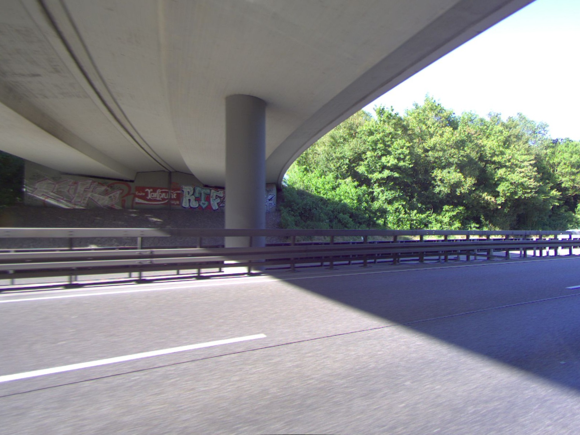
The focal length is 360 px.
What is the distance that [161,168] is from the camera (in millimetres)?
29768

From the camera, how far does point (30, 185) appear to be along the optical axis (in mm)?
25497

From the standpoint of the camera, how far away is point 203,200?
31.5 m

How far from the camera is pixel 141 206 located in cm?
2832

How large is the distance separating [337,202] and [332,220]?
1708 millimetres

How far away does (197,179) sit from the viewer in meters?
31.3

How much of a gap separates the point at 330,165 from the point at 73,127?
23.4m

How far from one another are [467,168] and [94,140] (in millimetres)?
35570

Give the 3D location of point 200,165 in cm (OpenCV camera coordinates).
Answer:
(-576, -324, 2320)

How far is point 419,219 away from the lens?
123 ft

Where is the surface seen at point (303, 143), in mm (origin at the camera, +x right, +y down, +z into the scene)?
(796, -3971, 19983)

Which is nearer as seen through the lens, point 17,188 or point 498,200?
point 17,188

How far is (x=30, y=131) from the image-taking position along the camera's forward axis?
615 inches

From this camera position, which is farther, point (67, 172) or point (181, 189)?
point (181, 189)

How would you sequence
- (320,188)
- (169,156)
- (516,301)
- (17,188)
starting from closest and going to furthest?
(516,301) < (169,156) < (17,188) < (320,188)

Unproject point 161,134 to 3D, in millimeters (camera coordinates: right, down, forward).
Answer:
(-6587, -4123, 18613)

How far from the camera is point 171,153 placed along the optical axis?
77.9 feet

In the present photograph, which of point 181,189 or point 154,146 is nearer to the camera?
point 154,146

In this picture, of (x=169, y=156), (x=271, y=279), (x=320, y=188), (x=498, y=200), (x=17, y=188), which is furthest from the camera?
(x=498, y=200)

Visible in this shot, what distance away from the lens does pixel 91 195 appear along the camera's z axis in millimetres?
27313

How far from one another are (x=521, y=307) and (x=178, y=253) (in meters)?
6.97

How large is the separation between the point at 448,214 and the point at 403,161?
34.8ft

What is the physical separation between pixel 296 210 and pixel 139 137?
16118 millimetres
